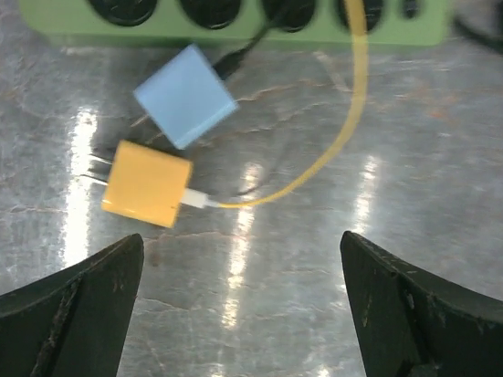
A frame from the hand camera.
To get the yellow plug at pixel (x=146, y=183) over to the green power strip, would it have to go right or left in the image? Answer: right
So in this frame, is the pale blue plug at pixel (x=185, y=96) off to the left or the right of the gripper? Answer: left
To get the pale blue plug at pixel (x=185, y=96) onto the green power strip, is the required image direction down or up? Answer: up
With respect to the picture, does the pale blue plug at pixel (x=185, y=96) head down or up to reach the yellow plug at pixel (x=146, y=183)? Answer: down
